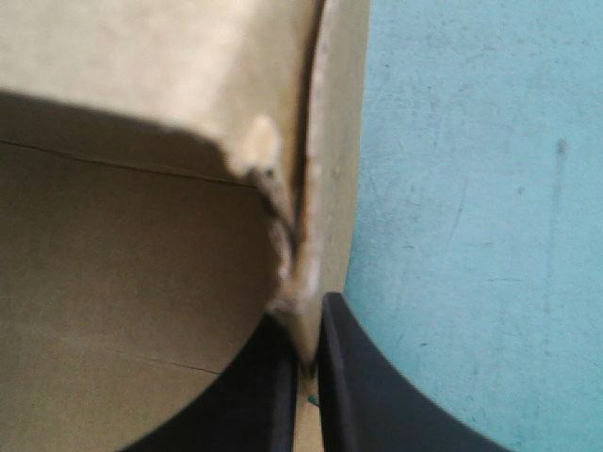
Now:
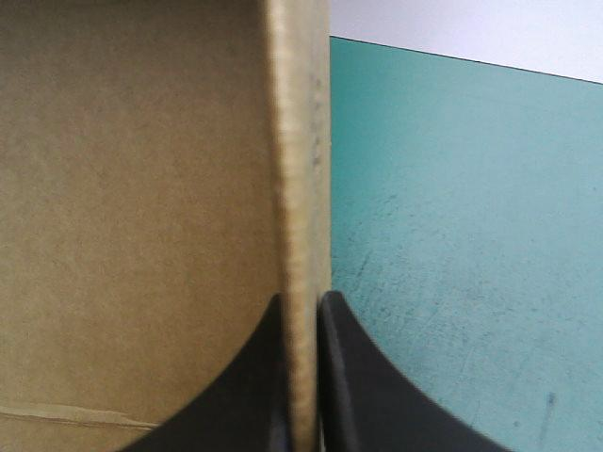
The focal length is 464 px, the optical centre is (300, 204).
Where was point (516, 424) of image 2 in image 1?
[525, 192]
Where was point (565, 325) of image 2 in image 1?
[565, 48]
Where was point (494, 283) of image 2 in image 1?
[461, 17]
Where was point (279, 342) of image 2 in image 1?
on the gripper
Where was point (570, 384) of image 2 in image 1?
[586, 123]
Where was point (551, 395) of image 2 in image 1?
[560, 141]
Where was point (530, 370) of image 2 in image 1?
[531, 118]
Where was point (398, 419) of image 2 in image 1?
on the gripper
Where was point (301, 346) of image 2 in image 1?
moved
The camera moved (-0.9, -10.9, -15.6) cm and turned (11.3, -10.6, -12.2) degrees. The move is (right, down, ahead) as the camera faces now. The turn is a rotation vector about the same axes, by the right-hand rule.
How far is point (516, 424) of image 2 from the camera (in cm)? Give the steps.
Match in image 1: (525, 192)
Lens distortion: small
Corrected for the turn = (525, 192) rotated by (-11.3, 10.6, 12.2) degrees = (637, 354)
Disparity in x = 637 - 516 = 121 px
Pixels from centre = 637 - 300 = 337 px
Depth = (focal length * move right - pixels from centre * move ahead) / disparity = (464 * (-0.9) - 337 * (-15.6)) / 121 = (-417.6 - (-5257.2)) / 121 = 4839.6 / 121 = 40.0 cm
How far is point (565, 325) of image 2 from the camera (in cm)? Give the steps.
Match in image 1: (565, 48)
Lens distortion: small
Corrected for the turn = (565, 48) rotated by (-11.3, 10.6, 12.2) degrees = (702, 204)
Disparity in x = 702 - 565 = 137 px
Pixels from centre = 702 - 300 = 402 px
Depth = (focal length * move right - pixels from centre * move ahead) / disparity = (464 * (-0.9) - 402 * (-15.6)) / 137 = (-417.6 - (-6271.2)) / 137 = 5853.6 / 137 = 42.7 cm
